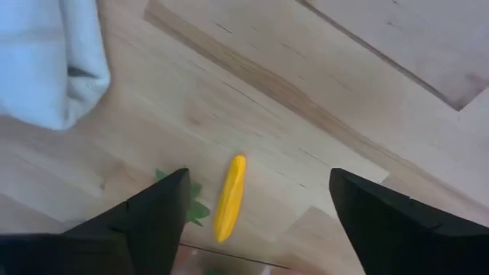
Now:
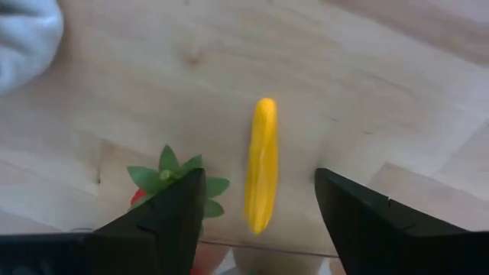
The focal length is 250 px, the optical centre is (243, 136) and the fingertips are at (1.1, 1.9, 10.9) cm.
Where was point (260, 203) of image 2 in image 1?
[226, 221]
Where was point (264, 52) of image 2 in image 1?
[244, 127]
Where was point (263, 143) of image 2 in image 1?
[234, 183]
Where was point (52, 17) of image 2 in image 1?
[104, 79]
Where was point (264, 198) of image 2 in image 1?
[229, 219]
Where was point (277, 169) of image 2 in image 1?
[241, 201]
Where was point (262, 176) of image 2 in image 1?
[230, 204]
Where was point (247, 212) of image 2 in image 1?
[215, 226]
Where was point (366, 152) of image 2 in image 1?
[300, 198]
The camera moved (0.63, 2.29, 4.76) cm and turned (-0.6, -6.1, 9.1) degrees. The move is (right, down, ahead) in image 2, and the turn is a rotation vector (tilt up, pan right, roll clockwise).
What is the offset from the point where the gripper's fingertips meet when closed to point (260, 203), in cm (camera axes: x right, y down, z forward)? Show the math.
Same point in image 1: (226, 221)
Lens distortion: small
Corrected for the turn = (226, 221) rotated by (0.6, 6.1, -9.1) degrees = (266, 218)
Parallax in y = 218 − 203 = 15 px
Pixels from centre = 218 − 136 = 82 px
Depth = (focal length × move down − pixels from centre × move ahead) / parallax = (250 × 2.29 − 82 × 4.76) / 15 = (572.5 − 390.32) / 15 = 182.18 / 15 = 12.1 cm
Right of the camera = (x − centre x) × depth / focal length = (260 − 243) × 12.1 / 250 = 0.8 cm
Down from the camera = (y − centre y) × depth / focal length = (203 − 136) × 12.1 / 250 = 3.2 cm
Offset = (right, down, depth) − fingertips = (0.8, 3.2, 12.1) − (1.1, 1.9, 10.9) = (-0.3, 1.3, 1.2) cm
Is that point where the fingertips would close? maybe
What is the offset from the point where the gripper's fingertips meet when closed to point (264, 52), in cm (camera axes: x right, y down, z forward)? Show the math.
Same point in image 1: (244, 127)
Lens distortion: small
Corrected for the turn = (244, 127) rotated by (0.6, 6.1, -9.1) degrees = (269, 122)
Parallax in y = 122 − 52 = 70 px
Pixels from centre = 122 − 136 = -14 px
Depth = (focal length × move down − pixels from centre × move ahead) / parallax = (250 × 2.29 − (-14) × 4.76) / 70 = (572.5 − (-66.64)) / 70 = 639.14 / 70 = 9.1 cm
Right of the camera = (x − centre x) × depth / focal length = (264 − 243) × 9.1 / 250 = 0.8 cm
Down from the camera = (y − centre y) × depth / focal length = (52 − 136) × 9.1 / 250 = -3.1 cm
Offset = (right, down, depth) − fingertips = (0.8, -3.1, 9.1) − (1.1, 1.9, 10.9) = (-0.3, -5.0, -1.8) cm
Is that point where the fingertips would close? no
